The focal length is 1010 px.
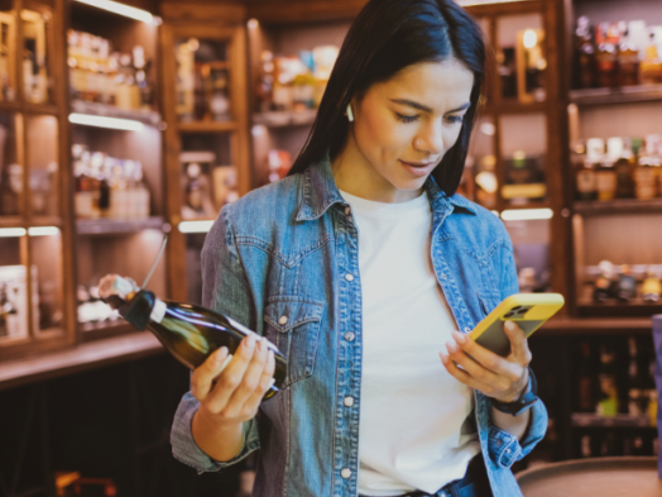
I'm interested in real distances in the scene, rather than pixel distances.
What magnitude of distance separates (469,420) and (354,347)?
0.70ft

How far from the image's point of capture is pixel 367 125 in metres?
1.60

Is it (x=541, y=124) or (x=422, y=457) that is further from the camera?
(x=541, y=124)

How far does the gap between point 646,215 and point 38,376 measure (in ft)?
9.68

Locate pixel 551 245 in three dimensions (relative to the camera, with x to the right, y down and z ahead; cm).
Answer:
(105, -1, 482)

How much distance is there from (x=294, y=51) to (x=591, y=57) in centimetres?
165

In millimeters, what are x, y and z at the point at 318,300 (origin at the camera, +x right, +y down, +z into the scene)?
(-19, 80, 1573)

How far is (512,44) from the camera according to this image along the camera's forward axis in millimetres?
5040

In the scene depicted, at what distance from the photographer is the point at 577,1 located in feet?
16.3

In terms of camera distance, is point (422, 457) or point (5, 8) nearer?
point (422, 457)

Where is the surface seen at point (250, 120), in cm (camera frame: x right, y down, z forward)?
(-42, -66, 526)

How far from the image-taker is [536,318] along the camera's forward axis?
1.43m

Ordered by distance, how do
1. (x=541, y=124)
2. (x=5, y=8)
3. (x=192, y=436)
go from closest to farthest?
(x=192, y=436) → (x=5, y=8) → (x=541, y=124)

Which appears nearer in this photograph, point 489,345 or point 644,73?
point 489,345

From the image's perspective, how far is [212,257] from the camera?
1585 mm

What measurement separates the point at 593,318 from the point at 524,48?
1325mm

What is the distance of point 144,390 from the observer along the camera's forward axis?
467 centimetres

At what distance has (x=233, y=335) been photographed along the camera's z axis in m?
1.28

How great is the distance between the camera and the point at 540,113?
15.9 ft

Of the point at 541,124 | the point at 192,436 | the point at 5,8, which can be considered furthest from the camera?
the point at 541,124

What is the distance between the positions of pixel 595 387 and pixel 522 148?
4.11 ft

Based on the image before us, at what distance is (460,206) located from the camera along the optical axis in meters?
1.70

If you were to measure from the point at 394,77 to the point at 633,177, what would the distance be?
344 centimetres
